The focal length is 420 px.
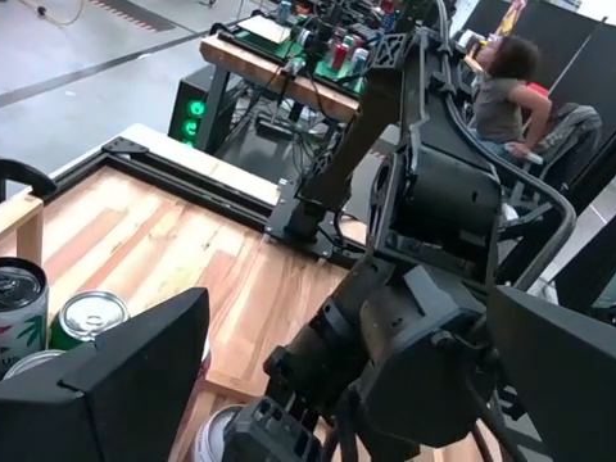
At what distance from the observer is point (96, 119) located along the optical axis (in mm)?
2528

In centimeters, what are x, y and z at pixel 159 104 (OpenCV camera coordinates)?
(-105.8, -90.4, 298.8)

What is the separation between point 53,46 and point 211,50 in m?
2.131

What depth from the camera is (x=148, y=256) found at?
60.8 cm

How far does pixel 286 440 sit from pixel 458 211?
172 mm

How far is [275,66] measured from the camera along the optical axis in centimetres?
169.1

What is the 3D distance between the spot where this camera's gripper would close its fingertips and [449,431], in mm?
141

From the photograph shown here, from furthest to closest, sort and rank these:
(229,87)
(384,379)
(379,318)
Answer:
(229,87) > (379,318) > (384,379)

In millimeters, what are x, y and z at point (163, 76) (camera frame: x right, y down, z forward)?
(-1174, -1259, 3400)

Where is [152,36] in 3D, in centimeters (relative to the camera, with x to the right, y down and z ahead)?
(-149.7, -186.9, 401.0)

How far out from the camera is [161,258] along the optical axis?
2.013 feet

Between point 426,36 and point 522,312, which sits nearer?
point 522,312

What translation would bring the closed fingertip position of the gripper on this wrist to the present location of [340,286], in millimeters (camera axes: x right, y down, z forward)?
(11, 19, 183)

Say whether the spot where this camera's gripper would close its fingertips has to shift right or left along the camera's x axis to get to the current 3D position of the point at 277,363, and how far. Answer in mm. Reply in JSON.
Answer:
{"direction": "left", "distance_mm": 34}

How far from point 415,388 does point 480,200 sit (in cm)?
12.3

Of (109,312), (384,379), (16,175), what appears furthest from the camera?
(16,175)

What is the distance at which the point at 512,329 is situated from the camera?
3.70 inches

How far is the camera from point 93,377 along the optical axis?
0.202ft

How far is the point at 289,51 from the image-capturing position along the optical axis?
1770 millimetres

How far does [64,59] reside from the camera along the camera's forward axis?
117.21 inches

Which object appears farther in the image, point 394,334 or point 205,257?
point 205,257

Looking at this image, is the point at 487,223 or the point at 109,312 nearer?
the point at 487,223

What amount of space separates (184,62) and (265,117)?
1432mm

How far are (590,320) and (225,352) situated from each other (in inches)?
19.45

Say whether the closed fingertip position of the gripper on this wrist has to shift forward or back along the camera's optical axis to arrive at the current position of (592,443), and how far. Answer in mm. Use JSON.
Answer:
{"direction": "back", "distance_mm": 38}

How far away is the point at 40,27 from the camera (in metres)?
3.232

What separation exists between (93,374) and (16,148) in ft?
8.104
